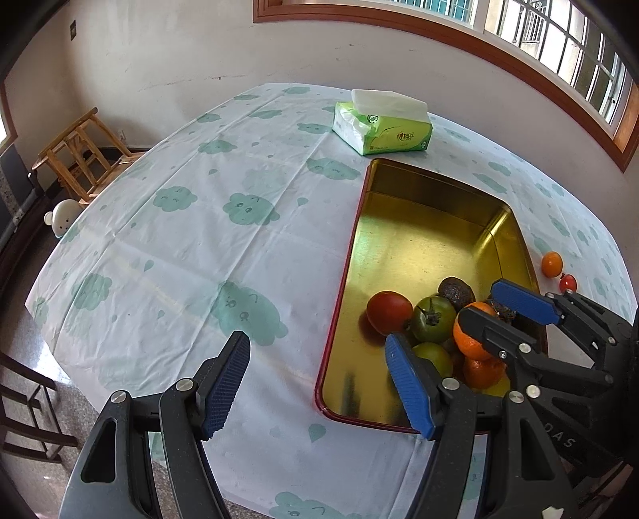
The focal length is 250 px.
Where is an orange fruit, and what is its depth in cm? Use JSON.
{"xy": [469, 346], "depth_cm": 12.9}
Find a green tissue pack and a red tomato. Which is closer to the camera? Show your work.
Green tissue pack: pixel (371, 134), depth ≈ 29.1 cm
Red tomato: pixel (389, 310), depth ≈ 16.3 cm
Compare the depths: 16.3 < 29.1
Answer: red tomato
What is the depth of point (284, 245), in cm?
22.2
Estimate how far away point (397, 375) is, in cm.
9.6
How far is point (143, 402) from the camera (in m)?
0.06
